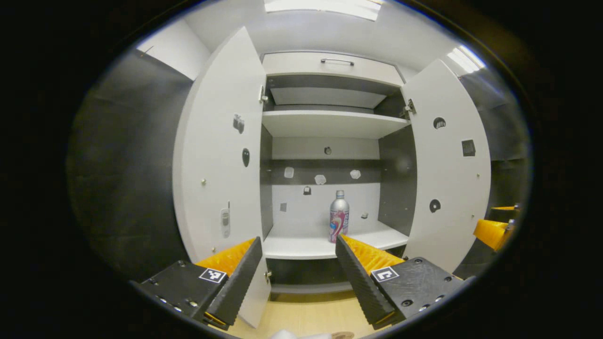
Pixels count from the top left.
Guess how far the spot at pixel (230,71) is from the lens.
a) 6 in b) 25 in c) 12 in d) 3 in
a
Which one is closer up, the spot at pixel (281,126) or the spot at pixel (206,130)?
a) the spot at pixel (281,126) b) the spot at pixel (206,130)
b
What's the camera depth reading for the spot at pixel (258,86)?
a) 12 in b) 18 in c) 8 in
a
